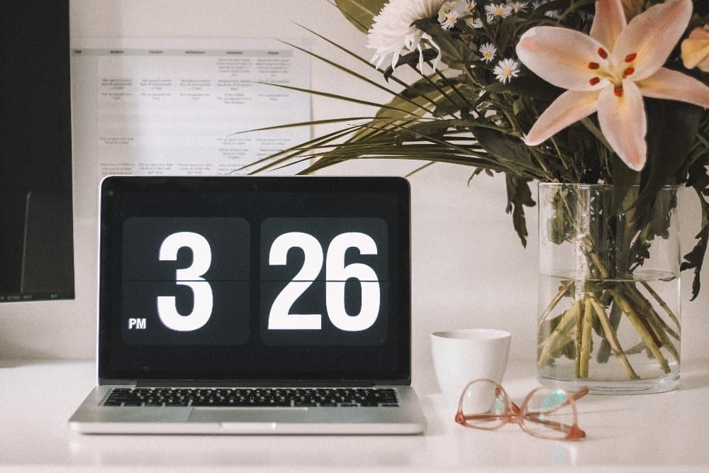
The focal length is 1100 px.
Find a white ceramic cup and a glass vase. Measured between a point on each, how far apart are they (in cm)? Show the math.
White ceramic cup: at (468, 358), depth: about 103.7 cm
Glass vase: at (607, 289), depth: about 106.3 cm
Gap in the image plane: about 15.2 cm
Depth gap = 106.3 - 103.7 = 2.6 cm
Straight-line distance = sqrt(gap in the image plane^2 + depth gap^2) = sqrt(15.2^2 + 2.6^2) = 15.4 cm
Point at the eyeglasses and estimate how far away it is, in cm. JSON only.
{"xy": [530, 413], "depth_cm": 98.2}
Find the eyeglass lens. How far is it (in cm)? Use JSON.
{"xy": [548, 413], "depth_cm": 100.1}
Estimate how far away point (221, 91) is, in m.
1.279
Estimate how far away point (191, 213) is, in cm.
111.2
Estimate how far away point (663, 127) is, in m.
0.948
